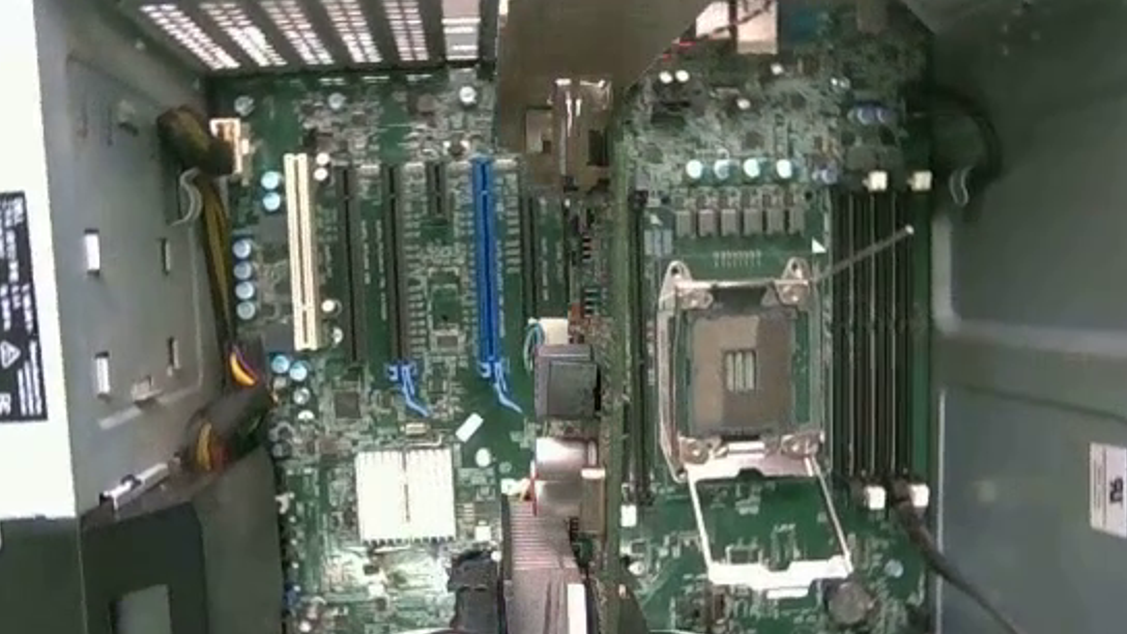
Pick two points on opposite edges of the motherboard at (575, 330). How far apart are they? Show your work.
Actual size ≈ 32.0 cm
Edge pixels: (239, 330), (927, 330)
Apparent size = 927 - 239 = 688 px
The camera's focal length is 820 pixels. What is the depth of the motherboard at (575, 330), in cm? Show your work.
Depth = focal length × actual size / apparent size = 820 × 32.0 / 688 = 38.1 cm
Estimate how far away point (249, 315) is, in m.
0.365
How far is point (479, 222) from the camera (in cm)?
36.1
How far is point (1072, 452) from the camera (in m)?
0.296
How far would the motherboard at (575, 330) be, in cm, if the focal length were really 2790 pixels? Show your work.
Depth = focal length × actual size / apparent size = 2790 × 32.0 / 688 = 129.8 cm
